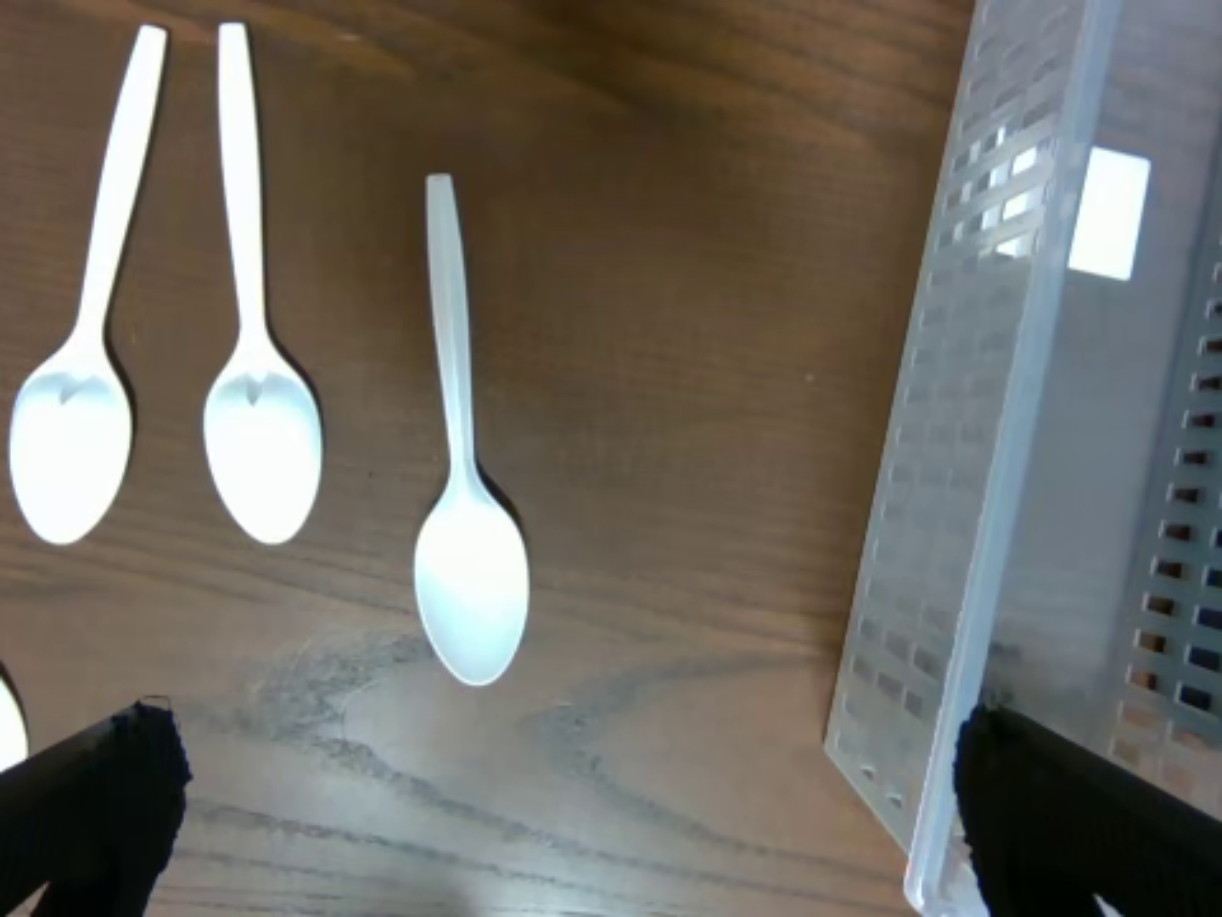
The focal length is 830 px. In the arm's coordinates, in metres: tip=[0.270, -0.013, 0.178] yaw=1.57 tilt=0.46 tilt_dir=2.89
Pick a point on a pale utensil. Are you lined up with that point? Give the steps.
Pale utensil: at (472, 584)
Where the gripper would land: (494, 552)
Gap right in the picture ~ -0.007 m
Gap up in the picture ~ -0.011 m
Picture right, in the arm's axes = (cos(yaw), sin(yaw)) = (cos(1.57), sin(1.57)) = (0.001, 1.000)
Picture up, in the arm's axes = (-sin(yaw), cos(yaw)) = (-1.000, 0.001)
Move = gap right * picture right + gap up * picture up = -0.007 * (0.001, 1.000) + (-0.011) * (-1.000, 0.001) = (0.011, -0.007) m
New position = tip + move = (0.270, -0.013) + (0.011, -0.007) = (0.281, -0.020) m
Length of the move = sqrt(0.011**2 + (-0.007)**2) = 0.013 m
Lined up (within 0.02 m)? 0.013 < 0.02, so yes
